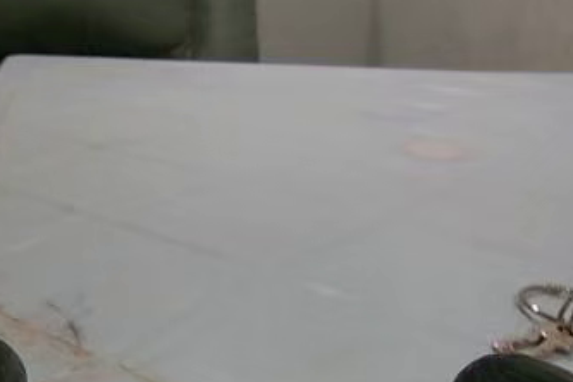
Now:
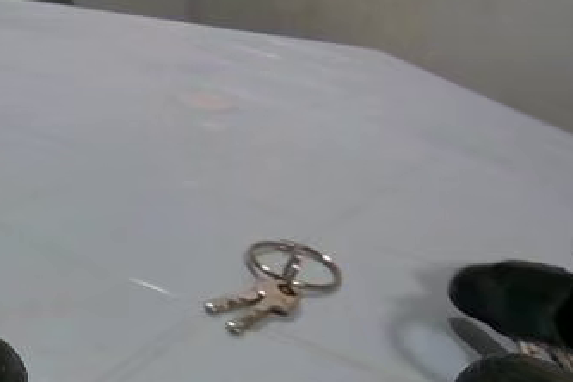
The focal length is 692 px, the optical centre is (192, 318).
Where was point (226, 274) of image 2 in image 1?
[497, 317]
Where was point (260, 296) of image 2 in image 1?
[542, 338]
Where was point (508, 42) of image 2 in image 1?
out of view
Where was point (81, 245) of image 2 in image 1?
[368, 293]
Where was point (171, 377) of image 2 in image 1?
out of view
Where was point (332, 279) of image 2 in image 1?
out of view
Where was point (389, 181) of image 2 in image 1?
out of view
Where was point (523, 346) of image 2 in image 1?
out of view
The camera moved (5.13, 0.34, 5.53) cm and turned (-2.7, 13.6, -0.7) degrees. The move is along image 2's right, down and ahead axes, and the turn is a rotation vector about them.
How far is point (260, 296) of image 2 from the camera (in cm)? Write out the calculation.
In image 1: (542, 338)
Lens distortion: small
With the camera's turn undone = (542, 338) rotated by (2.7, -13.6, 0.7) degrees = (355, 308)
Parallax in x = 355 - 260 = 95 px
Pixels from centre = 355 - 192 = 163 px
Depth = (focal length * move right - pixels from centre * move ahead) / parallax = (692 * 5.13 - 163 * 5.53) / 95 = (3549.96 - 901.39) / 95 = 2648.57 / 95 = 27.9 cm
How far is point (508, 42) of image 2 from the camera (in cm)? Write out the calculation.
In image 1: out of view, so can't triangulate
Depth: about 88.2 cm
